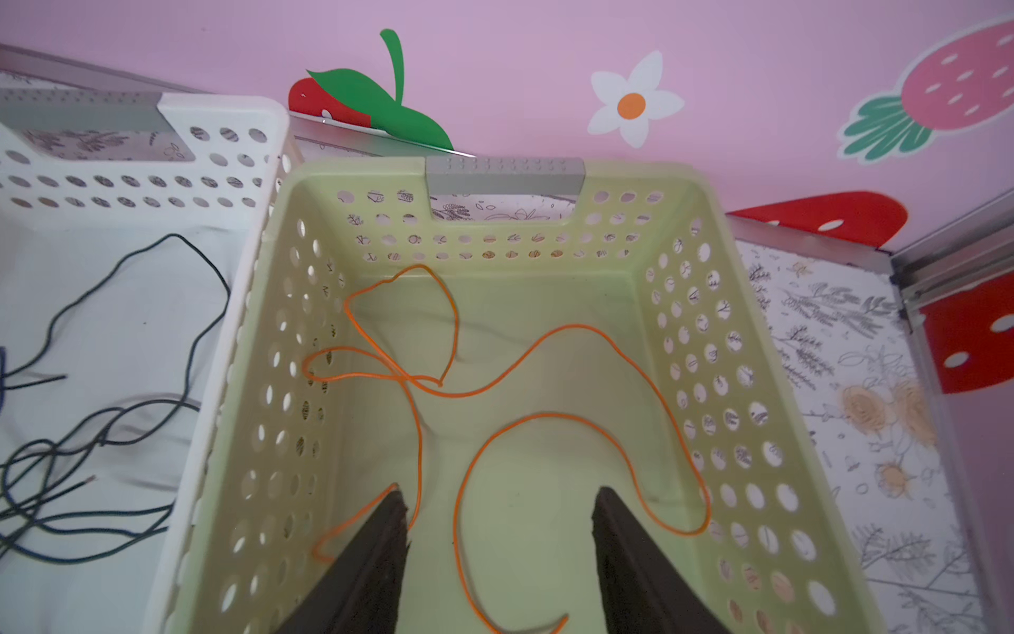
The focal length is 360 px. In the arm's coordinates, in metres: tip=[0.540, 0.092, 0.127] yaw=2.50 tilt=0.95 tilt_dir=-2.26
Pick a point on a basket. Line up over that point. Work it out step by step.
Basket: at (635, 267)
Going straight down, the gripper lands at: (482, 510)
Gap right in the image: about 0.099 m
Gap up in the image: about 0.134 m
Image right, in the arm's axes = (cos(yaw), sin(yaw)) = (cos(2.50), sin(2.50)) = (-0.801, 0.598)
Image up, in the arm's axes = (-sin(yaw), cos(yaw)) = (-0.598, -0.801)
Move = gap right * image right + gap up * image up = 0.099 * (-0.801, 0.598) + 0.134 * (-0.598, -0.801) = (-0.159, -0.048) m
Target = tip + move = (0.540, 0.092) + (-0.159, -0.048) = (0.381, 0.044) m
Length of the move = sqrt((-0.159)^2 + (-0.048)^2) = 0.166 m
Lined up before moving (within 0.02 m)? 0.166 >= 0.02, so no
